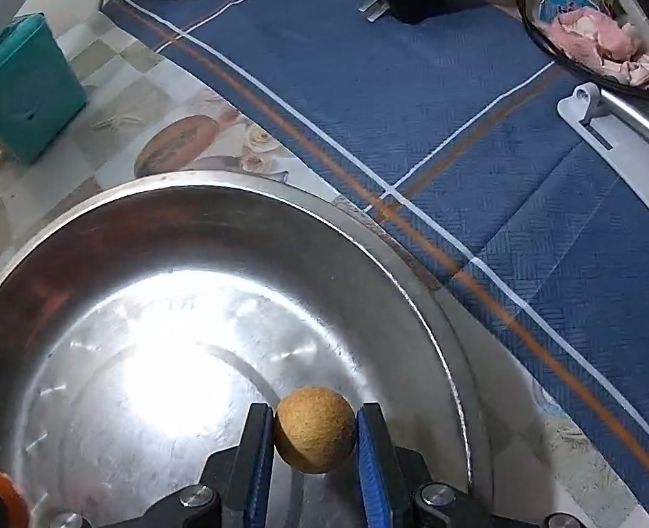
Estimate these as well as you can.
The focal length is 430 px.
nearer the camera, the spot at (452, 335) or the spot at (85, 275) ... the spot at (452, 335)
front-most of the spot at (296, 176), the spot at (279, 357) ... the spot at (279, 357)
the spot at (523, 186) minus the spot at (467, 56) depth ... -4.8 centimetres
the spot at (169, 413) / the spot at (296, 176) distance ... 12.2 centimetres
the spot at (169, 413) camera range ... 15.7 centimetres
